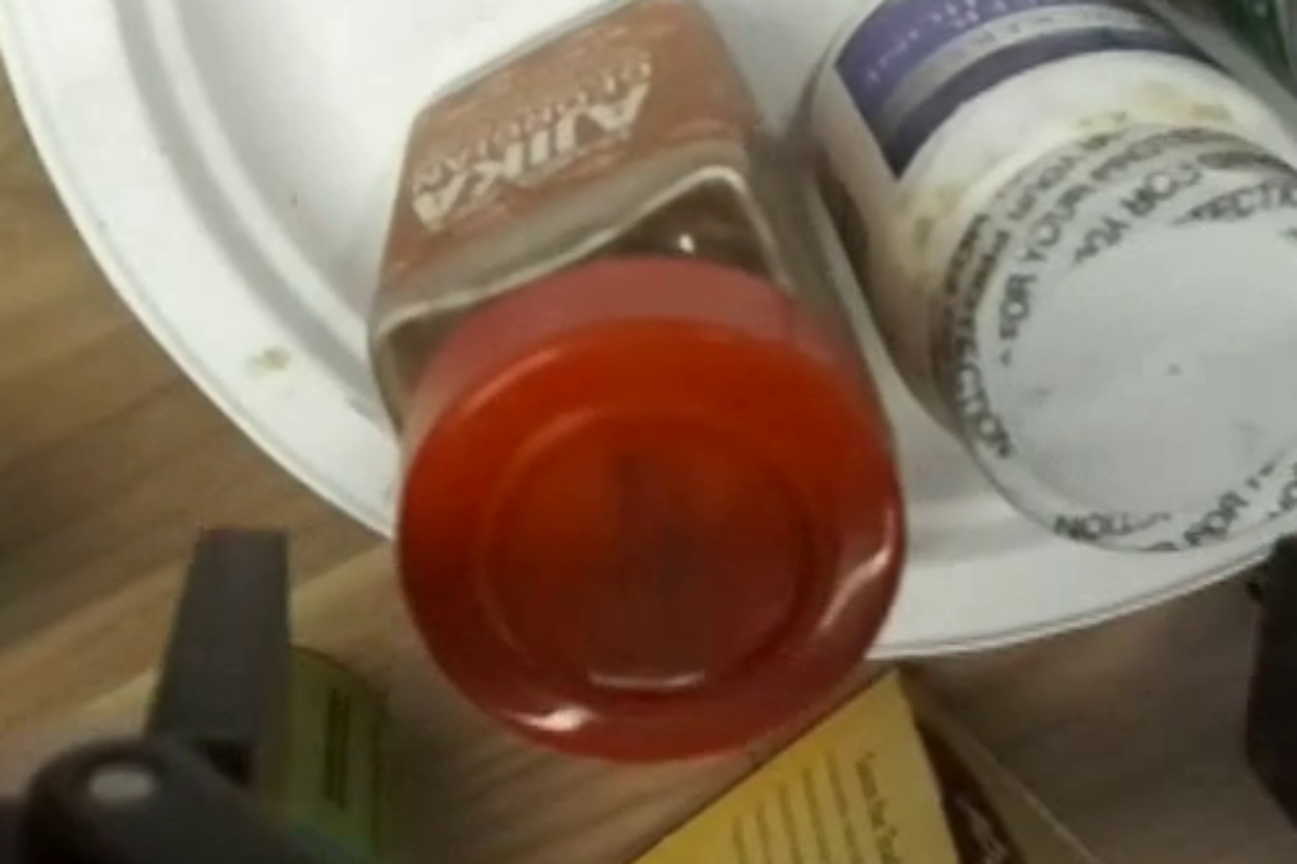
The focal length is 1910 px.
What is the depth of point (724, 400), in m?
0.146
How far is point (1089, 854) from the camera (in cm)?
29.3
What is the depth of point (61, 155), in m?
0.243
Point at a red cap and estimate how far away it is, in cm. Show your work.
Position in the image: (651, 481)
Edge pixels: (400, 509), (901, 509)
Size in pixels = 901 - 400 = 501 px
Physical size ≈ 4.0 cm
Distance from the camera = focal length * physical size / size in pixels = 1910 * 4.0 / 501 = 15.2 cm
